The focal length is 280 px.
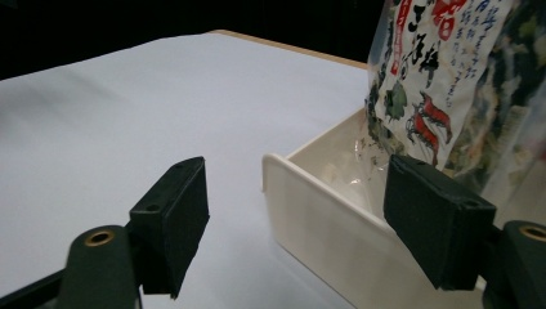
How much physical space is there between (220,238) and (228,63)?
0.37m

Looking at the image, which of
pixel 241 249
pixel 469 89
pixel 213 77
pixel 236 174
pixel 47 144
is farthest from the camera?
pixel 213 77

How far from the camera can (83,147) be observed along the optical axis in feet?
1.04

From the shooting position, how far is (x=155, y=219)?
0.07 meters

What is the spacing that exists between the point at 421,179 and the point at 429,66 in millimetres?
95

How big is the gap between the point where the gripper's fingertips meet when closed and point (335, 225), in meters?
0.04

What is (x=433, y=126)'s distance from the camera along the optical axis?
0.14m

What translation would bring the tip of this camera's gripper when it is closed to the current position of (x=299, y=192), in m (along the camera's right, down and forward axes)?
(0.005, 0.013, 0.033)

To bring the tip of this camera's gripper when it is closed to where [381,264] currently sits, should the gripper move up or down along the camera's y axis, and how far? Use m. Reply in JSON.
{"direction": "down", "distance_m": 0.044}

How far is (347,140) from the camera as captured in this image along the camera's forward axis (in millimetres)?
256

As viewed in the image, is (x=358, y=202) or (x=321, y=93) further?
(x=321, y=93)

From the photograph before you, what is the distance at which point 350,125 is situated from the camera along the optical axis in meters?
0.25

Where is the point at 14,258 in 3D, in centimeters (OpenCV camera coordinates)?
(-19.2, 7.7, 20.8)

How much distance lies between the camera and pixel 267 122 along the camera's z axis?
0.35 meters

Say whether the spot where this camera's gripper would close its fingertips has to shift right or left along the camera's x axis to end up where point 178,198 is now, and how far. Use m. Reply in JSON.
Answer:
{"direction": "left", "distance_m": 0.033}

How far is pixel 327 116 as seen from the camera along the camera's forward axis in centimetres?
35.2

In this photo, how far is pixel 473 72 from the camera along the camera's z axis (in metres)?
0.12

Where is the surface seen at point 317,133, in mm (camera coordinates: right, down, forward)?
(52, -25, 324)

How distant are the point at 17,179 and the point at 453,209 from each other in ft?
1.20

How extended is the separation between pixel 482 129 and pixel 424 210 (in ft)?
0.20

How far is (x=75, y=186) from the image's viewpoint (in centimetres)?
26.7

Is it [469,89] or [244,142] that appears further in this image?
[244,142]

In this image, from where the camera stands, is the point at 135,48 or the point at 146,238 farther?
the point at 135,48

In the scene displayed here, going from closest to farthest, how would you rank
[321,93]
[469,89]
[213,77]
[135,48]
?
[469,89], [321,93], [213,77], [135,48]

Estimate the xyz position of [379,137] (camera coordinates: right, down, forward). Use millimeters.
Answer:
(78, -13, 206)

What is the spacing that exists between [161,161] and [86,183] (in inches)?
2.79

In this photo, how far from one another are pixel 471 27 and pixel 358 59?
203.1 centimetres
